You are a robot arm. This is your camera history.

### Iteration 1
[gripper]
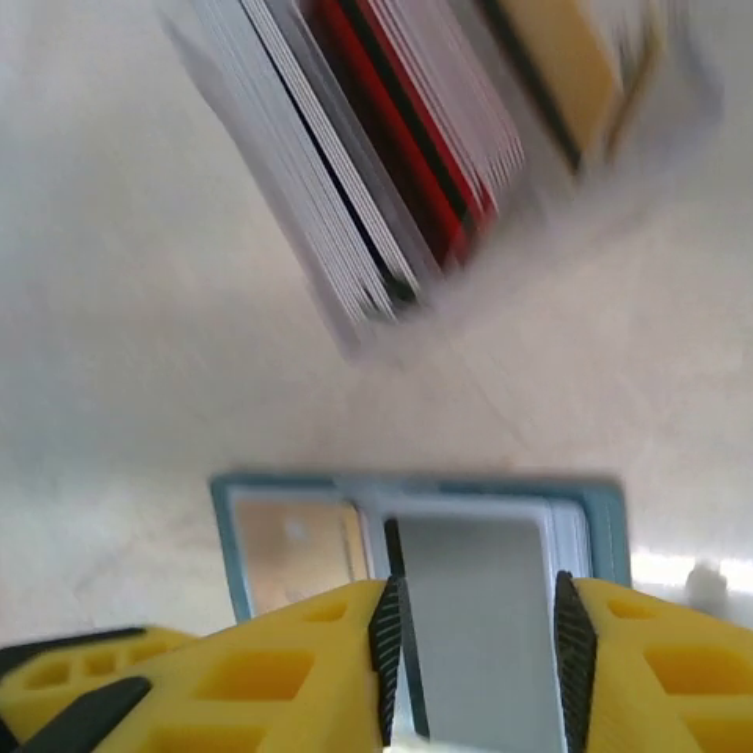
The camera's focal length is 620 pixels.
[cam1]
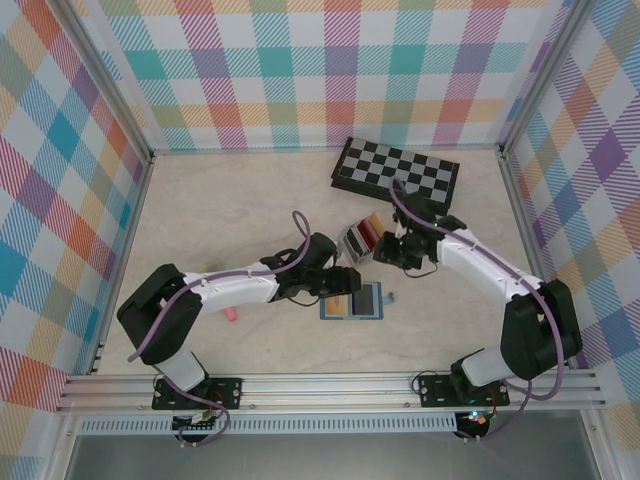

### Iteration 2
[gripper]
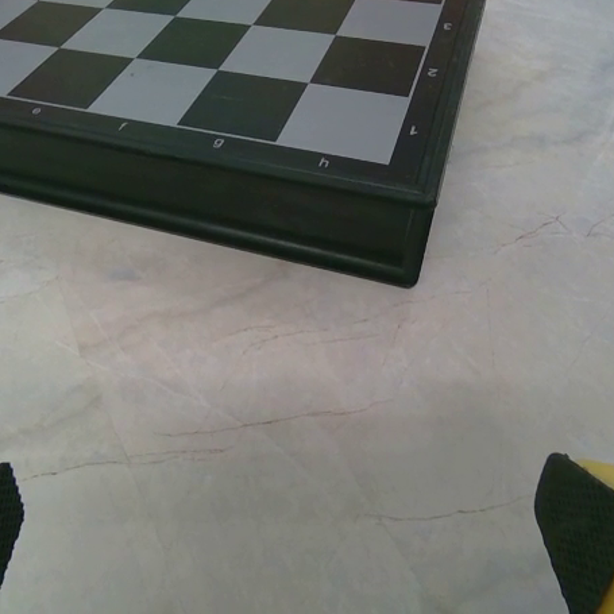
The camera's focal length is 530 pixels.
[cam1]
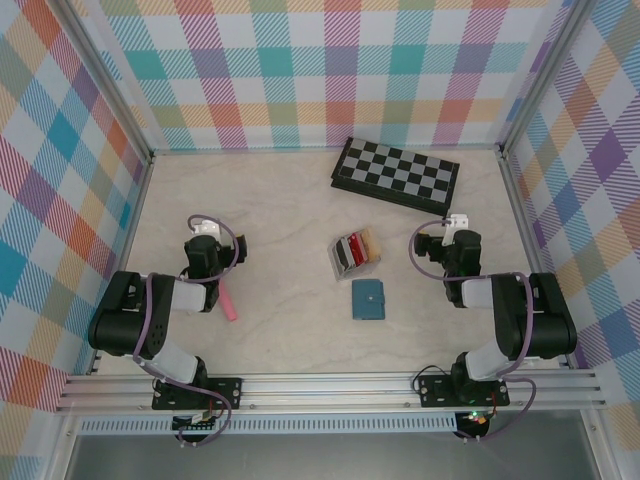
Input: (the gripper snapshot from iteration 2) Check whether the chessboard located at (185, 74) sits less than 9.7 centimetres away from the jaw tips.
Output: No
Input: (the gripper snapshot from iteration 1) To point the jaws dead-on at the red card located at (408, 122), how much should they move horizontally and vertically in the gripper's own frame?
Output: Left 1.4 centimetres, up 6.3 centimetres
